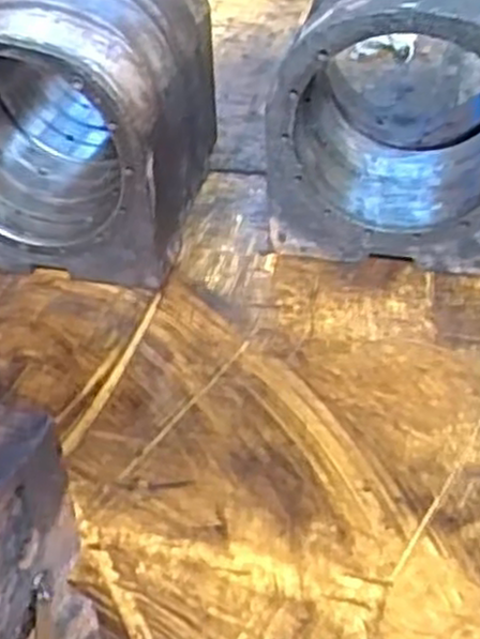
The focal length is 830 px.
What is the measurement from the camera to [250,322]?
31.58 inches

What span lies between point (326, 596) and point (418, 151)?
0.547 m

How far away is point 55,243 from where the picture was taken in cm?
83.8

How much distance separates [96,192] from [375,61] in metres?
0.542

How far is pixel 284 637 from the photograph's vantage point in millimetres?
561

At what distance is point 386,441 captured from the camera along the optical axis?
68.6 cm

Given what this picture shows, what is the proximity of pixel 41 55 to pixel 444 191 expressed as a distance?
1.416 feet

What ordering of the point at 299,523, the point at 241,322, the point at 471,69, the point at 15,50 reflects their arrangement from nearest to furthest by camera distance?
the point at 299,523, the point at 15,50, the point at 241,322, the point at 471,69

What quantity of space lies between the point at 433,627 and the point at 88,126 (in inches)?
27.36

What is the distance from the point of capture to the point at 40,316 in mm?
830

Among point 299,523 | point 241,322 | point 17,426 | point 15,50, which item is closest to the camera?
point 17,426

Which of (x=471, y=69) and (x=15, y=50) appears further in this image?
(x=471, y=69)

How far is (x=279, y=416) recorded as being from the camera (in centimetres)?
71.0

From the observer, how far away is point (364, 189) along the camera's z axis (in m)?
0.877

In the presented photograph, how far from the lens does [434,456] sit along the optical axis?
0.672 meters

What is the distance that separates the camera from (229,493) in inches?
25.60

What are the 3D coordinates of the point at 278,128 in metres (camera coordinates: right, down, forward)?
(0.036, -0.182, 0.793)

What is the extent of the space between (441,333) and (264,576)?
0.990 ft

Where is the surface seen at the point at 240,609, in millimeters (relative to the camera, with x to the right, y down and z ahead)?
(0, 200, 578)

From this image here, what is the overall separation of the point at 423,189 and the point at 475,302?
146 millimetres

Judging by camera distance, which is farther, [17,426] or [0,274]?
[0,274]

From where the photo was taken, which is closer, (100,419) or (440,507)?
(440,507)

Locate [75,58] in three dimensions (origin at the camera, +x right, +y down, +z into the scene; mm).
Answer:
(-141, -224, 702)
